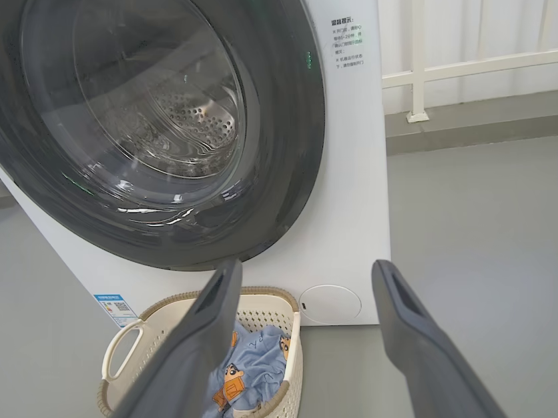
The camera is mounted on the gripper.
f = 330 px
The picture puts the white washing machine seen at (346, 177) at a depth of 0.405 m.
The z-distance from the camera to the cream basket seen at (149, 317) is 0.551 m.
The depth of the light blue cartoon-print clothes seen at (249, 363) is 0.430 m.
